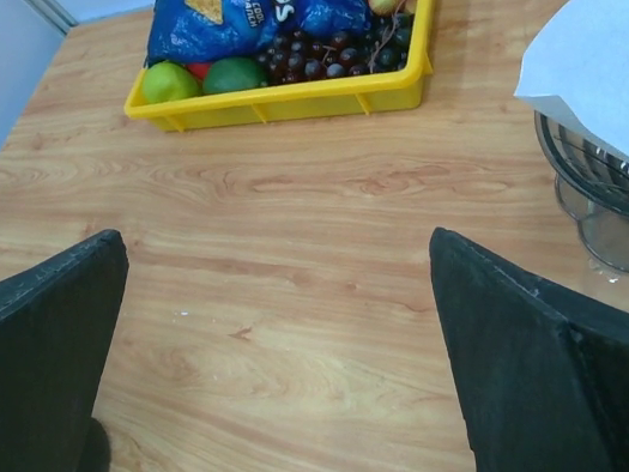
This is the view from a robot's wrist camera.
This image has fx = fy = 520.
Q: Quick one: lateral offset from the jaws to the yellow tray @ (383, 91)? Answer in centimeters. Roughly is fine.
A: 10 centimeters right
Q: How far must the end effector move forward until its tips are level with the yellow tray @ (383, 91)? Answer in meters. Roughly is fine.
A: 0.30 meters
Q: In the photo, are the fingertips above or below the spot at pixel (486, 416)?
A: above
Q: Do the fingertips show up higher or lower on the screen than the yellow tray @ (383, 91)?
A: lower
